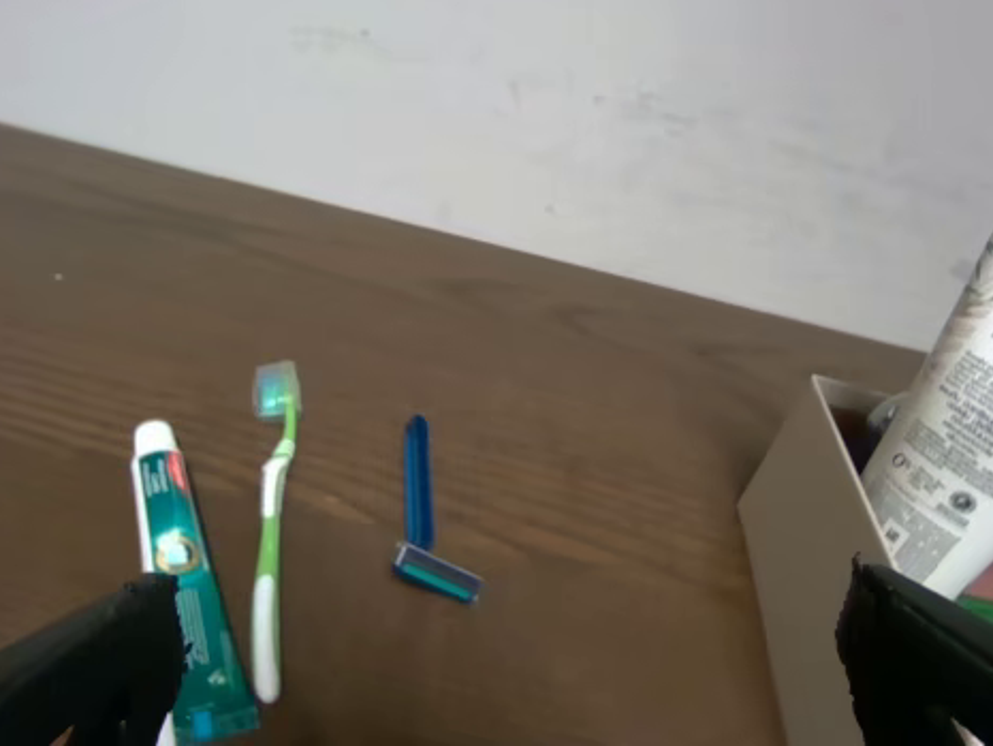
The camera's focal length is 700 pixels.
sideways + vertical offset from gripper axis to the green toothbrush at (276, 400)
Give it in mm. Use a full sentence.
The alignment correction needed for the green toothbrush at (276, 400) in the gripper's own frame is 116mm to the left and 104mm down.
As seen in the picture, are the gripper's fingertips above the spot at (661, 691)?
Yes.
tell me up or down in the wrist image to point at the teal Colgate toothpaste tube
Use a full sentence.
From the wrist cam's viewpoint, getting the tool on the teal Colgate toothpaste tube means going down.
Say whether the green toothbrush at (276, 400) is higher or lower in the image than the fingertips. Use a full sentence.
The green toothbrush at (276, 400) is higher in the image.
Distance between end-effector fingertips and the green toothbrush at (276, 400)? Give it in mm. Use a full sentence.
From the fingertips, the distance to the green toothbrush comes to 289mm.
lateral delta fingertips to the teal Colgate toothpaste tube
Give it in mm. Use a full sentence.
Relative to the jaws, the side-to-side position of the teal Colgate toothpaste tube is 94mm to the left.
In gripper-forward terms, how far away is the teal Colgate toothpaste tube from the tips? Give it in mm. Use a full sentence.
In the gripper's forward direction, the gap from the tips to the teal Colgate toothpaste tube measures 86mm.
